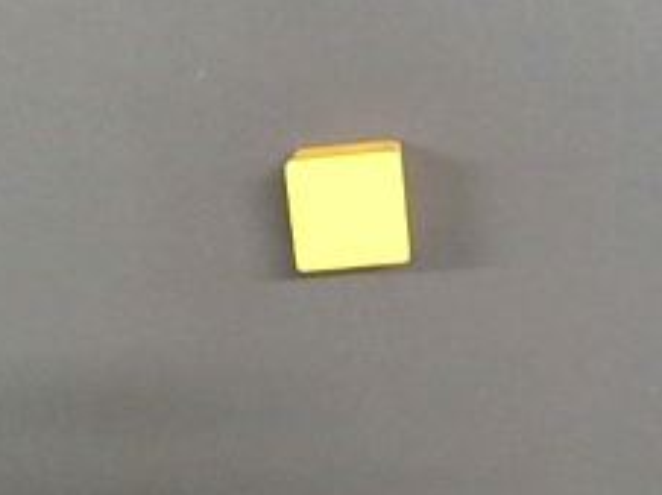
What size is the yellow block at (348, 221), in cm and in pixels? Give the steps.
True size ~ 5.4 cm
Endpoints: (341, 144), (353, 267)
Apparent size = sqrt((353 - 341)**2 + (267 - 144)**2) = 124 px
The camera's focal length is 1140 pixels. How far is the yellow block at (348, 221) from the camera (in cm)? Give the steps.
Distance from the camera = focal length * true size / apparent size = 1140 * 5.4 / 124 = 49.6 cm
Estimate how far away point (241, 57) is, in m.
0.531
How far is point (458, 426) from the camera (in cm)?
56.9
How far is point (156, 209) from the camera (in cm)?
54.9
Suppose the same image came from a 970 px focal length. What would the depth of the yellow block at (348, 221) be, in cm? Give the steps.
Distance from the camera = focal length * true size / apparent size = 970 * 5.4 / 124 = 42.2 cm
